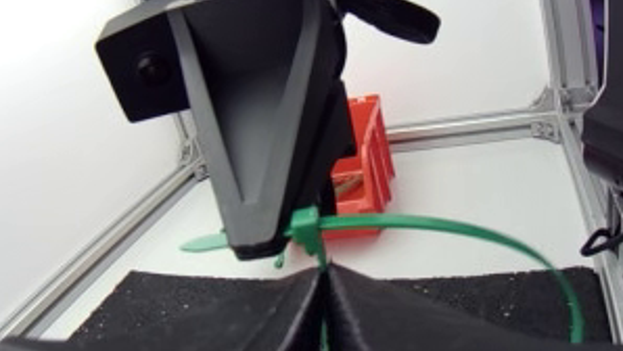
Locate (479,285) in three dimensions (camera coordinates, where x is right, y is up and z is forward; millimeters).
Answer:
(163, -108, 433)

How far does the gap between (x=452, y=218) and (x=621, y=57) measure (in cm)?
32.9

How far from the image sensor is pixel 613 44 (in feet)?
0.934

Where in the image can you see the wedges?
(325,329)

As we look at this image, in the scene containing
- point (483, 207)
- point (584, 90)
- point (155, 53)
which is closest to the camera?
point (155, 53)

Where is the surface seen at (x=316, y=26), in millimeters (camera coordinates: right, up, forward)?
(1, 42, 128)

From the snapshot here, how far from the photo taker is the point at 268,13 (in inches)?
5.30

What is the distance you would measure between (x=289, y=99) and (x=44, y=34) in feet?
2.355

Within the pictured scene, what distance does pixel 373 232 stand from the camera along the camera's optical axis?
1.961ft

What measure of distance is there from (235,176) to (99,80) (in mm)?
766

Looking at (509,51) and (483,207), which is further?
(509,51)

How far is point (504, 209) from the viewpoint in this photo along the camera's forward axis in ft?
1.820

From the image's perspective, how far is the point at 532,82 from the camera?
2.309 feet

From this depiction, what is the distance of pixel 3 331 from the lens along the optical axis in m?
0.520

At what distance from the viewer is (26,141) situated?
0.625 m

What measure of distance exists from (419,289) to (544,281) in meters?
0.125

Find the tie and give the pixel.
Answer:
[469, 232]

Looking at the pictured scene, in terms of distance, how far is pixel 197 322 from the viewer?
62 millimetres

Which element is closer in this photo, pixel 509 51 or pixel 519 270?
pixel 519 270
